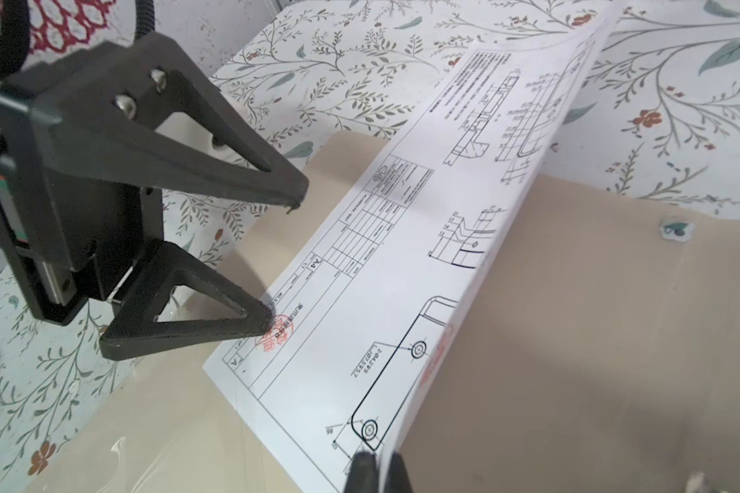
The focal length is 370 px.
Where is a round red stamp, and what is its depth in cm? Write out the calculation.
Pixel: (280, 332)
Edges: (264, 350), (289, 317)
Size in the image = √((289 - 264)² + (350 - 317)²) = 41 px
Real size ≈ 2.2 cm
Depth = focal length × real size / size in the image = 370 × 2.2 / 41 = 19.9 cm
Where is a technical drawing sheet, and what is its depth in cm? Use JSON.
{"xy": [369, 300], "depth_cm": 20.4}
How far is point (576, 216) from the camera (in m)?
0.190
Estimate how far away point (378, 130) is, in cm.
28.4
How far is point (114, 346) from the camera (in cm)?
18.0
